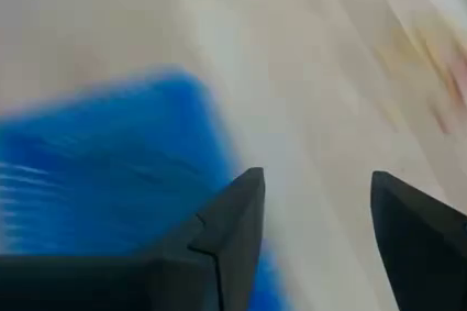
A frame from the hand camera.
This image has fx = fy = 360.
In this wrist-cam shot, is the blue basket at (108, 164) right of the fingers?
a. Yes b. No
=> b
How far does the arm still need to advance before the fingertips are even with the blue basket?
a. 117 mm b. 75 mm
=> a
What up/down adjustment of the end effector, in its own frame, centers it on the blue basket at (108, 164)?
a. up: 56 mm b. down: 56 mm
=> b
